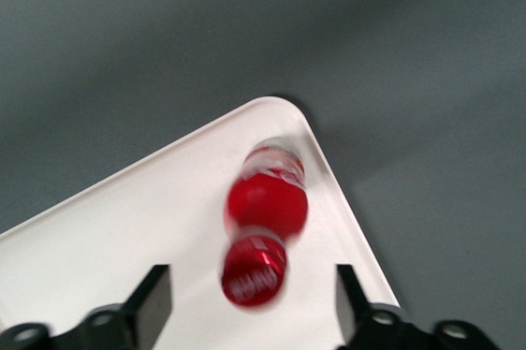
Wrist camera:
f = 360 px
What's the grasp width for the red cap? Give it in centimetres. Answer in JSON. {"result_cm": 2.5}
